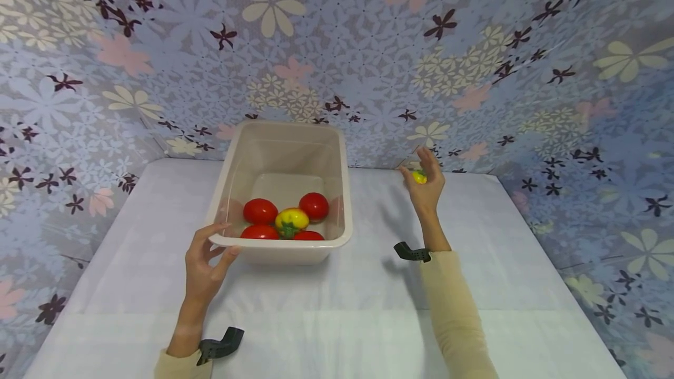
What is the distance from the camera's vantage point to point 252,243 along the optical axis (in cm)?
38.6

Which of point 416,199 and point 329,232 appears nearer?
point 416,199

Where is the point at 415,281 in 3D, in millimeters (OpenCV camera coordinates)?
(185, 221, 547)

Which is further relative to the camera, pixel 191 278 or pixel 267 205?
pixel 267 205

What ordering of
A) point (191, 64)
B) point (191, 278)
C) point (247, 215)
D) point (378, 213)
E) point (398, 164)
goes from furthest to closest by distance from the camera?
point (398, 164)
point (378, 213)
point (247, 215)
point (191, 64)
point (191, 278)

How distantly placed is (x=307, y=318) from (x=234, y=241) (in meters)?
0.229

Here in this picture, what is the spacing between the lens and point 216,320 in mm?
452

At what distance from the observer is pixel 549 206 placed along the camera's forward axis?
0.644m

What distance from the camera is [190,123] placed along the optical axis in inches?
22.32

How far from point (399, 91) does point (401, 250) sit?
32.9 centimetres

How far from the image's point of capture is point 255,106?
52.5 cm

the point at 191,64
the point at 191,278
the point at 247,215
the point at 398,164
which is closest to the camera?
the point at 191,278

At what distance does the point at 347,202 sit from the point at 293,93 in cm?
25.4

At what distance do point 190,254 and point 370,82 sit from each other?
421 millimetres

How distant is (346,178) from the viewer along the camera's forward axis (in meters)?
0.477

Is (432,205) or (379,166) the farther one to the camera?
(379,166)

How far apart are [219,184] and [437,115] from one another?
456mm

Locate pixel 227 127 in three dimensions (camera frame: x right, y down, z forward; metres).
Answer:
(-0.231, -0.154, 0.576)

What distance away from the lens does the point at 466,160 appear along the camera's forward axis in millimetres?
737

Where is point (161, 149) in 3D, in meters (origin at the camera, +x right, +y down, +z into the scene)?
(-0.432, -0.113, 0.654)

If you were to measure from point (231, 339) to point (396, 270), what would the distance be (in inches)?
13.66

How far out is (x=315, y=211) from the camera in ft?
1.885

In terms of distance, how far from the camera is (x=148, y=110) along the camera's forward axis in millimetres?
529
